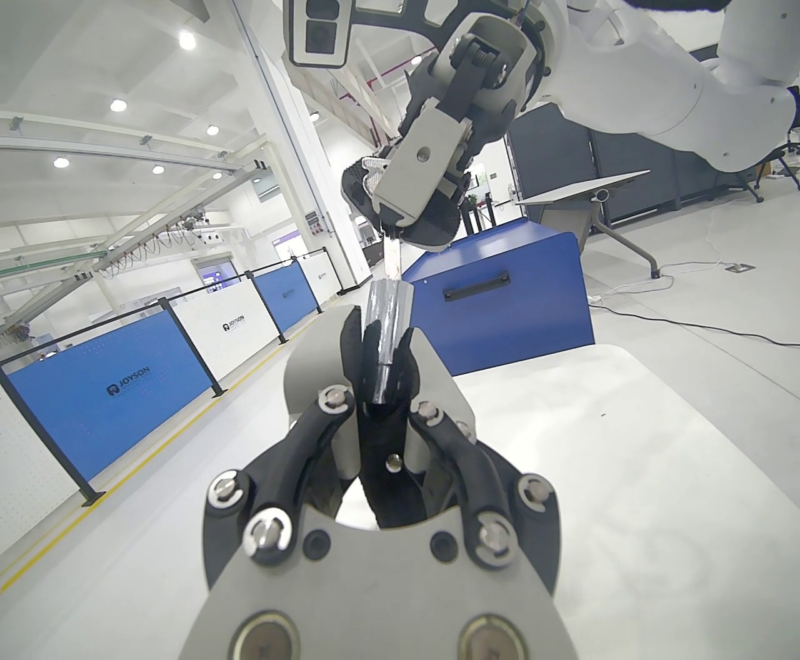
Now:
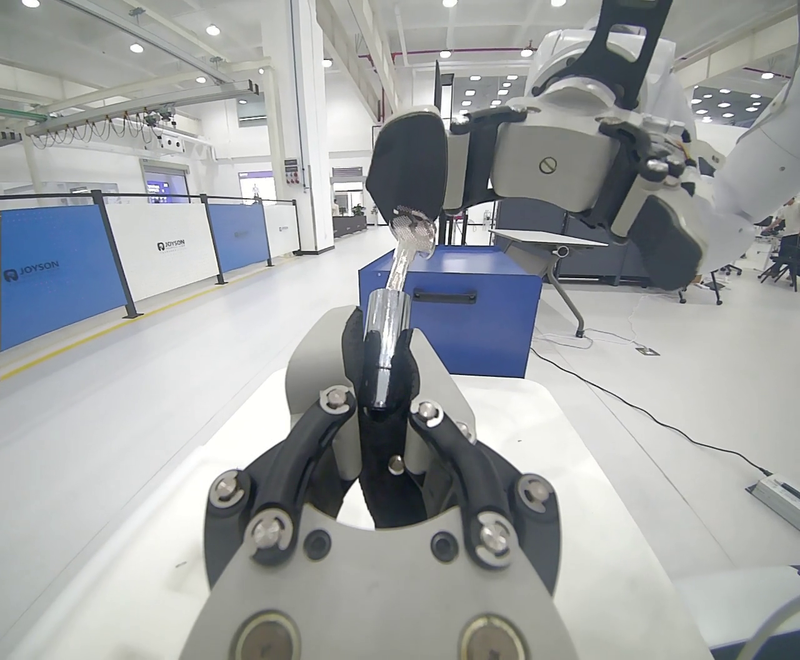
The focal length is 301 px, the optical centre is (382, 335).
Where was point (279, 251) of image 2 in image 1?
[325, 297]
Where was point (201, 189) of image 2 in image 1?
[246, 266]
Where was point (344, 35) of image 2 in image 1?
[320, 87]
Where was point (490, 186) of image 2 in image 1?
moved
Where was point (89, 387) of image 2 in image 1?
[199, 465]
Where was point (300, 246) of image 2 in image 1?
[341, 286]
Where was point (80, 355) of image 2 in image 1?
[186, 440]
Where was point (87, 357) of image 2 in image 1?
[192, 440]
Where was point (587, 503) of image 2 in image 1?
[702, 465]
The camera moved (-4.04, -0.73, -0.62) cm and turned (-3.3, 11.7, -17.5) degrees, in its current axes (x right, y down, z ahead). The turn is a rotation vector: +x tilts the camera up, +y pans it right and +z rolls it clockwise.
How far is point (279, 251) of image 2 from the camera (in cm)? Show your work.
In image 1: (325, 297)
Lens distortion: small
Without the rotation = (325, 297) rotated by (3.3, -11.7, 17.5) degrees = (276, 250)
Disparity in x = 276 − 279 = -3 px, too small to triangulate
Estimated depth ≈ 576.8 cm
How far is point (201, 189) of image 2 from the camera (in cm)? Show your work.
In image 1: (246, 266)
Lens distortion: small
Without the rotation = (246, 266) rotated by (3.3, -11.7, 17.5) degrees = (196, 185)
Disparity in x = 196 − 201 = -5 px, too small to triangulate
Estimated depth ≈ 562.1 cm
